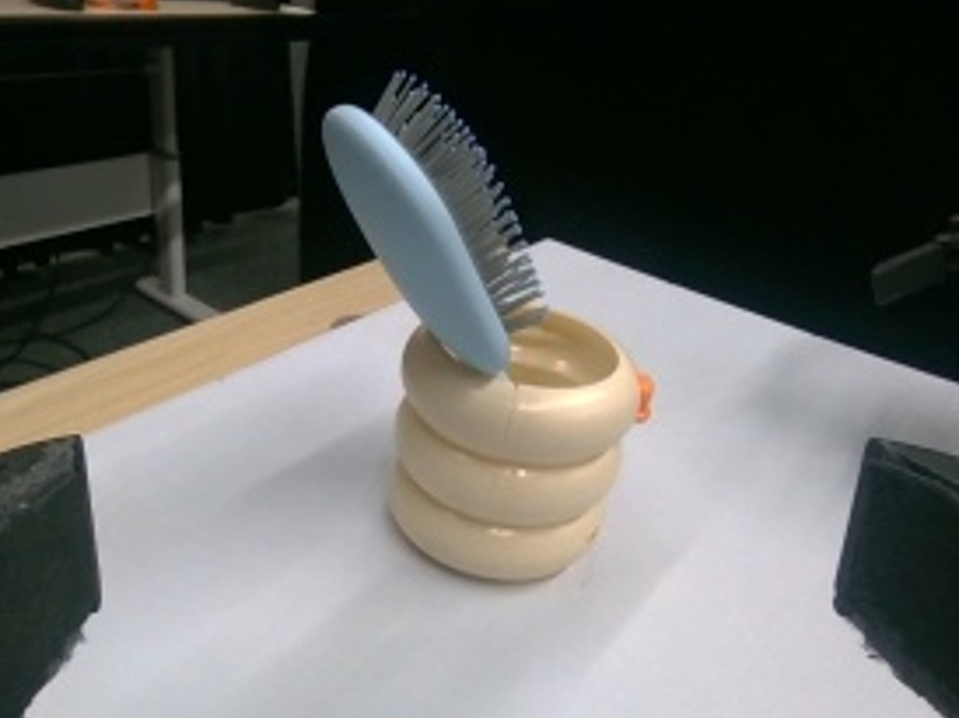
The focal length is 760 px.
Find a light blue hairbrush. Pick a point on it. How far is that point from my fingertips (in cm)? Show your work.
Where the fingertips would meet: at (464, 464), depth ≈ 11.4 cm
Light blue hairbrush: at (411, 169), depth ≈ 22.9 cm
Ahead = object depth − fingertip depth = 22.9 − 11.4 = 11.5 cm
Right of the fingertips ≈ -0.6 cm
Down from the fingertips ≈ -8.1 cm
Distance = √(ahead² + right² + down²) = √(11.5² + (-0.6)² + (-8.1)²) = 14.1 cm
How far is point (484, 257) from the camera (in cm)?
25.6
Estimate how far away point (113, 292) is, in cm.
197.3
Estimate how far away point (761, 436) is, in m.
0.477
